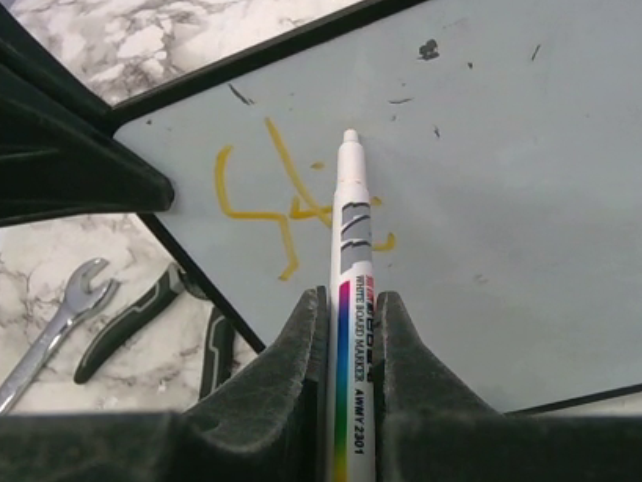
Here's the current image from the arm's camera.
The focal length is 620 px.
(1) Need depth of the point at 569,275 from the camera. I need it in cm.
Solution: about 22.5 cm
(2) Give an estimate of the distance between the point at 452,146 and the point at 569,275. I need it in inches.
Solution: about 2.9 in
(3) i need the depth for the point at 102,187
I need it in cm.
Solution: about 20.7 cm
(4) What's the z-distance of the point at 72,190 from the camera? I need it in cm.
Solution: about 20.8 cm
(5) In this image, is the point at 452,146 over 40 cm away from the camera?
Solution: no
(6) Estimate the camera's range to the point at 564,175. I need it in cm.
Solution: about 19.6 cm
